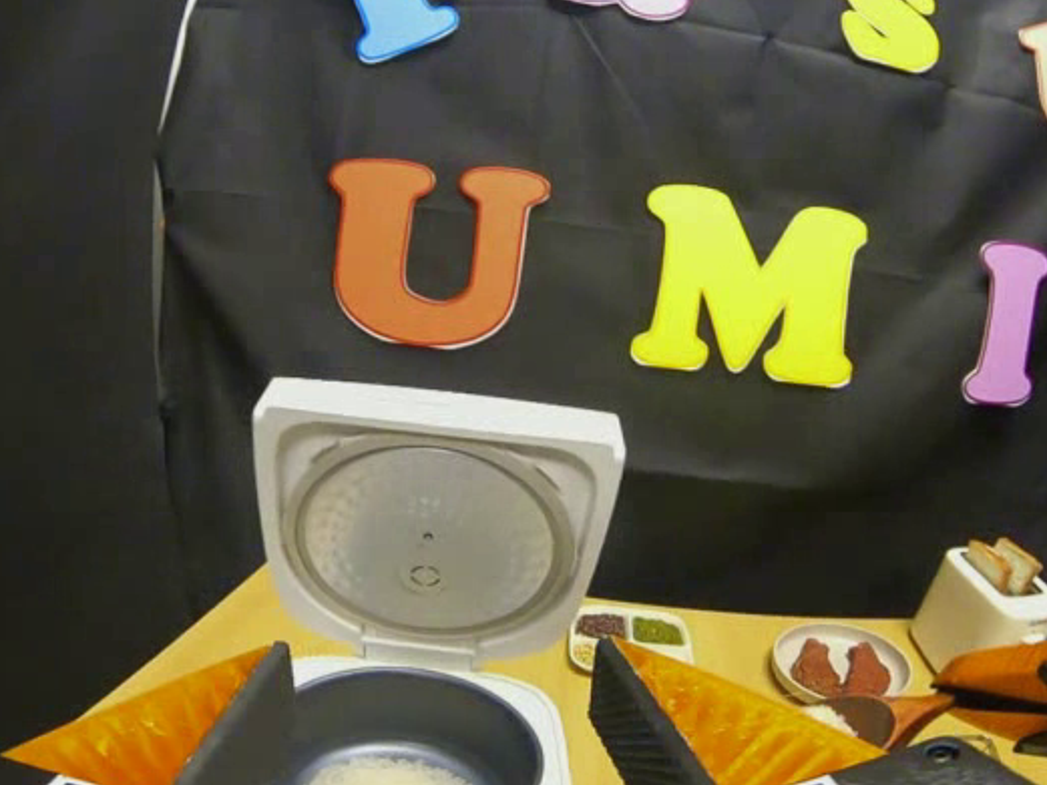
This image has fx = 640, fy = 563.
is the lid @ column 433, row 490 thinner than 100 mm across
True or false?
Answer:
false
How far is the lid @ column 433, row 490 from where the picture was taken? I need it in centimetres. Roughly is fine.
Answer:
~39 cm
